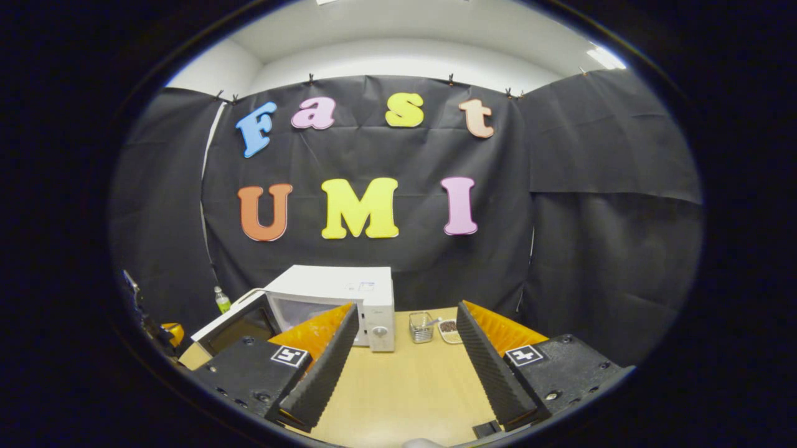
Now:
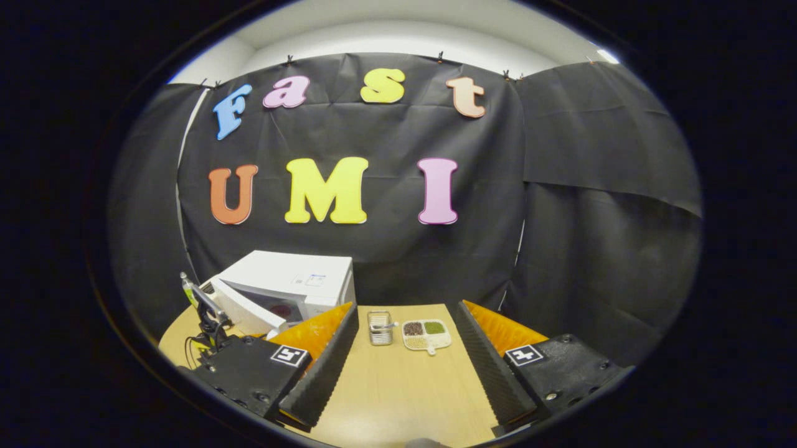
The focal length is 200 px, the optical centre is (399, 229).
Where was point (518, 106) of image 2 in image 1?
[521, 123]
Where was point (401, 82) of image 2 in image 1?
[420, 106]
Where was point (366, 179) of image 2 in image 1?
[396, 198]
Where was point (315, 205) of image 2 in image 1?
[351, 221]
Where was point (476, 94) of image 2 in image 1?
[484, 116]
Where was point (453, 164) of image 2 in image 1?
[471, 181]
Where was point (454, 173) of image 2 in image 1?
[472, 190]
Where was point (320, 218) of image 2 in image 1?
[356, 233]
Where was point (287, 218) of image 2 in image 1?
[324, 234]
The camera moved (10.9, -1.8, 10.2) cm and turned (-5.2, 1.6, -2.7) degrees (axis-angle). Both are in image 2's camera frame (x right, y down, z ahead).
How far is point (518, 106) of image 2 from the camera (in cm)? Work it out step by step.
Same point in image 1: (521, 123)
Lens distortion: too large to triangulate
Estimated depth ≈ 72.9 cm
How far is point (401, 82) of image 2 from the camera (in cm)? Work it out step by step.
Same point in image 1: (420, 106)
Lens distortion: too large to triangulate
Estimated depth ≈ 68.6 cm
